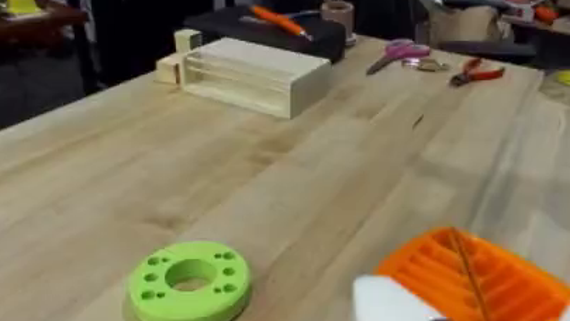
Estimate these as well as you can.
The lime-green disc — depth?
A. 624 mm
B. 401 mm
B
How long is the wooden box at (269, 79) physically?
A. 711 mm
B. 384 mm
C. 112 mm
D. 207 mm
D
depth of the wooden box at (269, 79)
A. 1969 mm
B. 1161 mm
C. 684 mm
C
